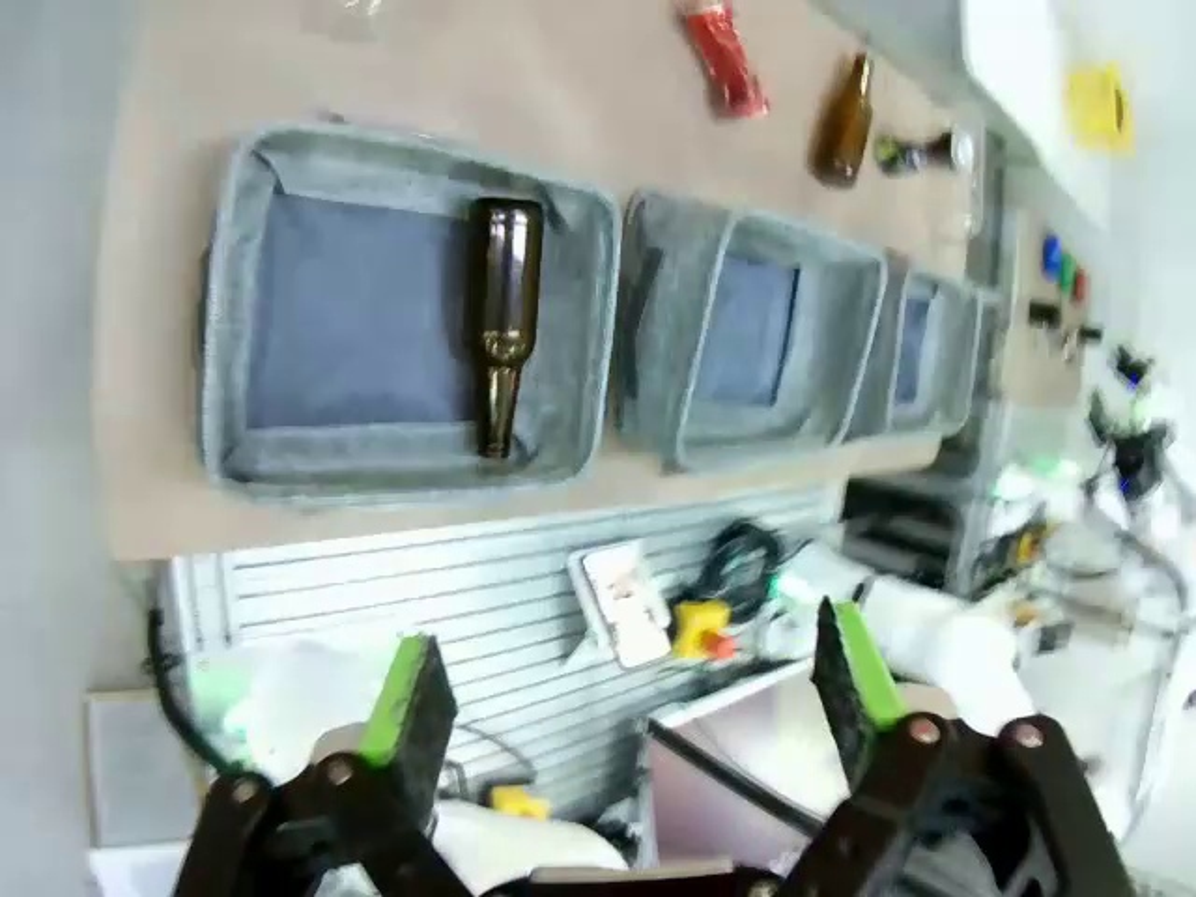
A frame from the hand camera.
If the arm reached for the image centre instead of the Plastic bin at <339, 359>, which way would it need to shift to reach the Plastic bin at <339, 359>, right or left?

Left

Is the Plastic bin at <339, 359> closer to the right or left edge of the photo?

Left

